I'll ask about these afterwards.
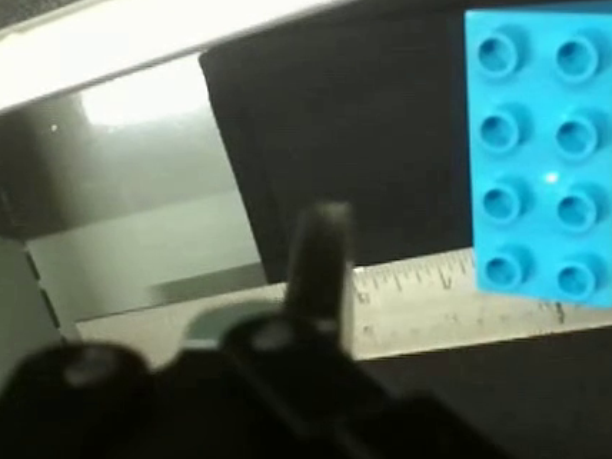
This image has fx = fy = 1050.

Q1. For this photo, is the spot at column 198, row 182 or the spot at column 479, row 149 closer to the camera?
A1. Comparing the spot at column 198, row 182 and the spot at column 479, row 149, the smaller distance from the camera belongs to the spot at column 479, row 149.

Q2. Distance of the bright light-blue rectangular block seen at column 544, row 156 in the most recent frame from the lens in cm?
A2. The camera sees the bright light-blue rectangular block seen at column 544, row 156 in the most recent frame at a depth of 22.2 centimeters.

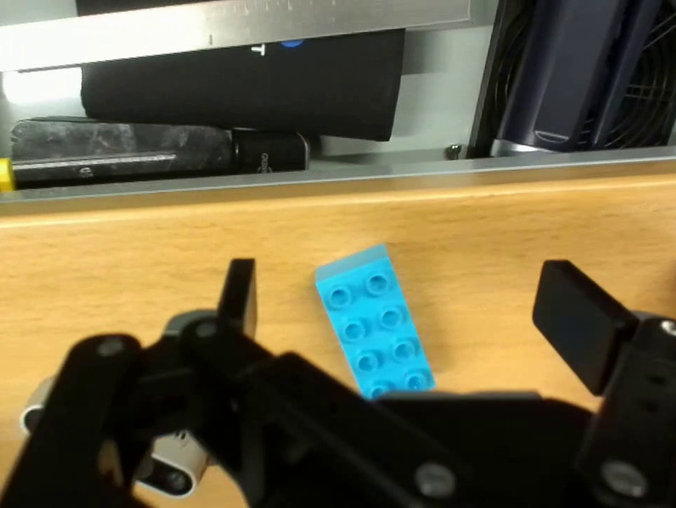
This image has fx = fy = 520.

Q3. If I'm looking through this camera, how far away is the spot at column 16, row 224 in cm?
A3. The distance between the camera and the spot at column 16, row 224 comes out to 21.9 centimeters.

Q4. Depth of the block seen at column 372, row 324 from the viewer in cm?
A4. The distance from the camera to the block seen at column 372, row 324 is 21.8 centimeters.

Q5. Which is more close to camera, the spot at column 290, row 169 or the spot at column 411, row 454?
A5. Comparing the spot at column 290, row 169 and the spot at column 411, row 454, the smaller distance from the camera belongs to the spot at column 411, row 454.

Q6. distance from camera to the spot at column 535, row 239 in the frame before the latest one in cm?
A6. The depth at the spot at column 535, row 239 in the frame before the latest one is 22.8 centimeters.

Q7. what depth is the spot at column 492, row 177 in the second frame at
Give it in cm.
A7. The z-distance from the camera to the spot at column 492, row 177 in the second frame is 24.2 centimeters.

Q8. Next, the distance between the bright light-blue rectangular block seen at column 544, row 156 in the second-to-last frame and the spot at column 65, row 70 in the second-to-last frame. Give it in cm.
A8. The distance of the bright light-blue rectangular block seen at column 544, row 156 in the second-to-last frame from the spot at column 65, row 70 in the second-to-last frame is about 12.3 centimeters.

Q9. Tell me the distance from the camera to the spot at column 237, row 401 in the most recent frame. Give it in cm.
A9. The distance between the camera and the spot at column 237, row 401 in the most recent frame comes out to 9.5 centimeters.

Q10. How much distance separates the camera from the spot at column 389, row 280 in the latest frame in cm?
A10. The estimated depth of the spot at column 389, row 280 in the latest frame from the camera is 21.4 centimeters.

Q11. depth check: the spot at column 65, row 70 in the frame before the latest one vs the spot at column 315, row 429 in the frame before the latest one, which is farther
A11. Comparing the spot at column 315, row 429 in the frame before the latest one and the spot at column 65, row 70 in the frame before the latest one, the more distant object is the spot at column 65, row 70 in the frame before the latest one.

